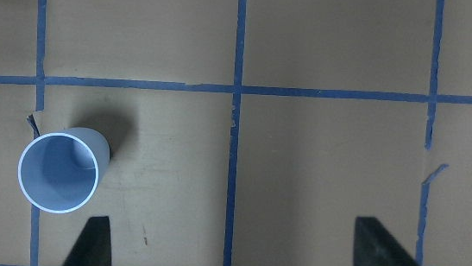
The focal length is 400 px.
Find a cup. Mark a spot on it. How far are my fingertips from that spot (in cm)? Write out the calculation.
Where the fingertips would meet: at (229, 226), depth ≈ 16.0 cm
Cup: at (62, 165), depth ≈ 46.8 cm
Forward = object depth - fingertip depth = 46.8 - 16.0 = 30.8 cm
Right of the fingertips ≈ -17.3 cm
Down from the fingertips ≈ 4.1 cm
Total distance = √(forward² + right² + down²) = √(30.8² + (-17.3)² + 4.1²) = 35.6 cm
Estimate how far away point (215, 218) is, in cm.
49.5
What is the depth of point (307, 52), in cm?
48.5
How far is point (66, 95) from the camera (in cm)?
48.6
